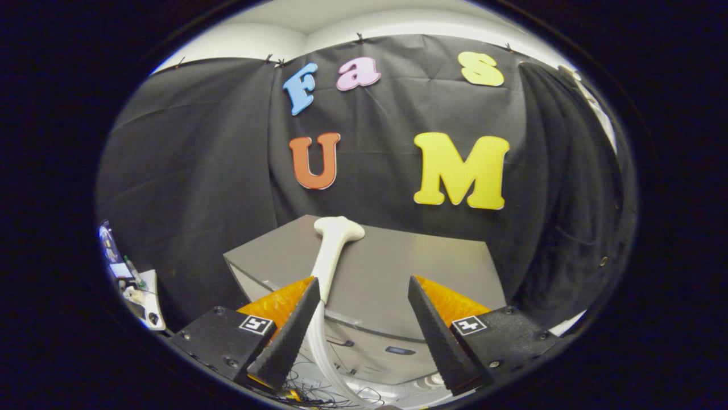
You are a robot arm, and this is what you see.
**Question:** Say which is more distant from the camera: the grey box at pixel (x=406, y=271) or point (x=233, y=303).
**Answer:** Point (x=233, y=303).

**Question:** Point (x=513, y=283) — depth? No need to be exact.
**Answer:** 548 millimetres.

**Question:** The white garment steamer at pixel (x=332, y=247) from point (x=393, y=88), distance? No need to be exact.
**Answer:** 721 millimetres.

